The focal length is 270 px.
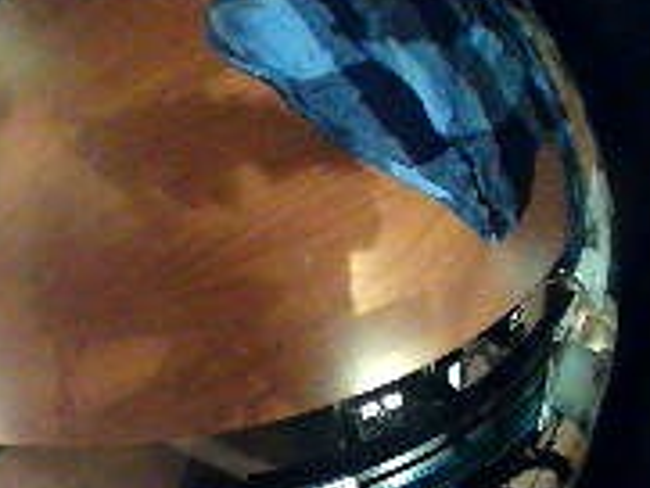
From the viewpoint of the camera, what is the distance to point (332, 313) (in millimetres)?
191

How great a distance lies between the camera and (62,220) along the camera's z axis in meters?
0.14

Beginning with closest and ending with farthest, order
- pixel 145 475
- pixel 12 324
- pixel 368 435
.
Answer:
pixel 12 324, pixel 368 435, pixel 145 475

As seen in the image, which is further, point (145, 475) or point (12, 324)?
point (145, 475)

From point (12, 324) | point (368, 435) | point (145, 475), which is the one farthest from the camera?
point (145, 475)

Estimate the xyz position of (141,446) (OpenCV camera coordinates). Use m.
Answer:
(-0.617, 0.856, 0.745)

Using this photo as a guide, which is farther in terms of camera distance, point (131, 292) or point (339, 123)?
point (339, 123)

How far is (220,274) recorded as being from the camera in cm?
17.3

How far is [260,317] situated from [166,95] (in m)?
0.18

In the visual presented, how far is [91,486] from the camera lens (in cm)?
64.4

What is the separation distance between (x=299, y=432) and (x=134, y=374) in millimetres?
911

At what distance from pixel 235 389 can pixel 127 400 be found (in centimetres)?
9.0

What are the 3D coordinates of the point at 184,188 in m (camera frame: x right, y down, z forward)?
(-0.090, -0.041, 0.169)

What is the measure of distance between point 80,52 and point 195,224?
0.674 ft

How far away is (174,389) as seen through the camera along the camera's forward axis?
0.526ft

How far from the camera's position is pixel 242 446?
845mm

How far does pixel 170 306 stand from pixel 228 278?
4.6cm

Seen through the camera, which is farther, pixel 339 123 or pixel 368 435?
pixel 368 435

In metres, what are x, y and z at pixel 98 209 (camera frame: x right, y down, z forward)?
(-0.158, -0.032, 0.150)

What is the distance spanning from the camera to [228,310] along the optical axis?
0.17 m

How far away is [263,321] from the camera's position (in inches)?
7.05

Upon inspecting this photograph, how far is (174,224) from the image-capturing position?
0.17 m

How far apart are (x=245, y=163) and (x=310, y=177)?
44 millimetres
